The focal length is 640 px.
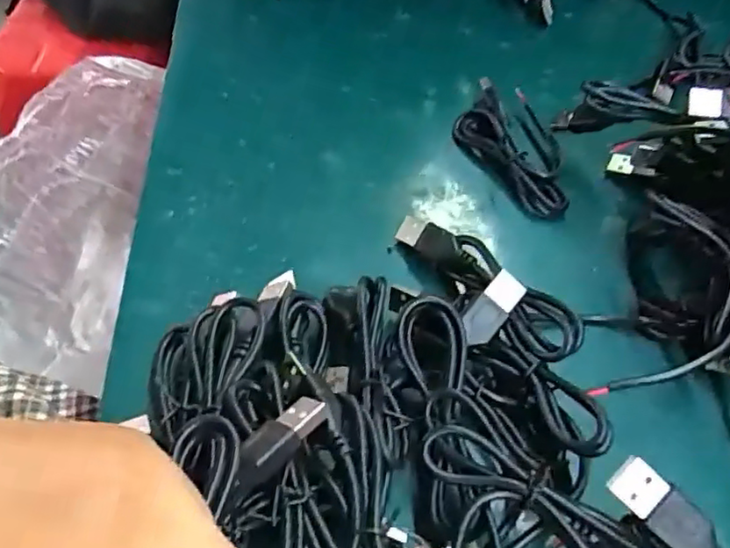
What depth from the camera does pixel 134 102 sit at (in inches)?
22.44

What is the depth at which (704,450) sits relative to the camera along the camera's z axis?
0.23 meters

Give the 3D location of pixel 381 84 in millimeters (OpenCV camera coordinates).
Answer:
(9, -107, 363)

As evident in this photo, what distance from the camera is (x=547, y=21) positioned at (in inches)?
16.66

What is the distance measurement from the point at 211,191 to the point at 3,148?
12.87 inches

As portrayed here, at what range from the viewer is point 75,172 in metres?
0.58

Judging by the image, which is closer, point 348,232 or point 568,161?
point 348,232

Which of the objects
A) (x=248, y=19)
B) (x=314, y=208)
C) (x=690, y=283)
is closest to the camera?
(x=690, y=283)

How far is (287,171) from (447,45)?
0.14 m

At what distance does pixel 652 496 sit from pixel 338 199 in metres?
0.18

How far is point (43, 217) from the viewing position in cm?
59.3

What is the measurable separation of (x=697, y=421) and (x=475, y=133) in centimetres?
17.4

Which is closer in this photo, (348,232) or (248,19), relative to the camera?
(348,232)

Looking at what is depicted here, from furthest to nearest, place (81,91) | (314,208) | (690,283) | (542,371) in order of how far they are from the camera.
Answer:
(81,91) → (314,208) → (690,283) → (542,371)

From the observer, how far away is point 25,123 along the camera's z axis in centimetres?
53.0

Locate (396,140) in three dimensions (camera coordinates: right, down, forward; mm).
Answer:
(16, -70, 337)

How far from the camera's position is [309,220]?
293 millimetres

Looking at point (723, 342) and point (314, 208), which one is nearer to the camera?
point (723, 342)

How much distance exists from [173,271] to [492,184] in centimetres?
15.6

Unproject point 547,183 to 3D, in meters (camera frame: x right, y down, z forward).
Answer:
(0.088, -0.043, 0.310)

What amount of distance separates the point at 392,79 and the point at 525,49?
0.10 m

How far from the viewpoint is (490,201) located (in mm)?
311

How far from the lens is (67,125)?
549mm
